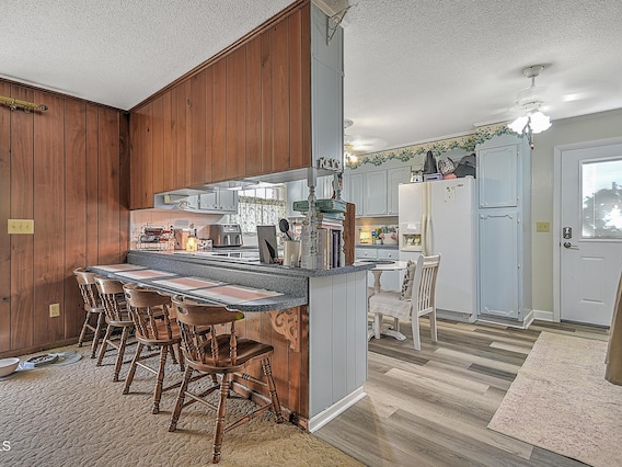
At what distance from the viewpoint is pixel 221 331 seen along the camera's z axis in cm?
268

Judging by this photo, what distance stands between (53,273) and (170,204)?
4.25 feet

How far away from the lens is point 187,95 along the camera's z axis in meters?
3.04

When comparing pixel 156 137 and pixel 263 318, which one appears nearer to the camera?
pixel 263 318

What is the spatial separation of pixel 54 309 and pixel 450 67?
169 inches

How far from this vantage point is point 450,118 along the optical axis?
4.23 metres

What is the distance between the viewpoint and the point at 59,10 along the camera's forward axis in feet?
6.81

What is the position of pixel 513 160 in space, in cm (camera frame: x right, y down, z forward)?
(246, -89, 424)

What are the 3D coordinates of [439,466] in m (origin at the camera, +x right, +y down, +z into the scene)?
(0.63, 1.14, 1.69)

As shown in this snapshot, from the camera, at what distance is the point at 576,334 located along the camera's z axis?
151 inches

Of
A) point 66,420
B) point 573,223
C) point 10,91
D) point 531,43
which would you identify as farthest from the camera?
point 573,223

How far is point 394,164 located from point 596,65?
290 cm

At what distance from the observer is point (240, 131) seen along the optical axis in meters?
2.51

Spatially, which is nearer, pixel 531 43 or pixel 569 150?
pixel 531 43

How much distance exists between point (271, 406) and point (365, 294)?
3.07 feet

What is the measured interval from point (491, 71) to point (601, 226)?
8.28ft

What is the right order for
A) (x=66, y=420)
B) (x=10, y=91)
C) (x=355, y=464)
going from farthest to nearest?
1. (x=10, y=91)
2. (x=66, y=420)
3. (x=355, y=464)

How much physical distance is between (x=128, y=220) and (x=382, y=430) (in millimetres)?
3431

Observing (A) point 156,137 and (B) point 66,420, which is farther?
(A) point 156,137

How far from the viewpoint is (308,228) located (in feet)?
6.67

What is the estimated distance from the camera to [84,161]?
355 centimetres

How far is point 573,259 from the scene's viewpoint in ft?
13.9

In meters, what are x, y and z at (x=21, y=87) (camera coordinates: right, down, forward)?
(-2.70, -1.36, 3.14)
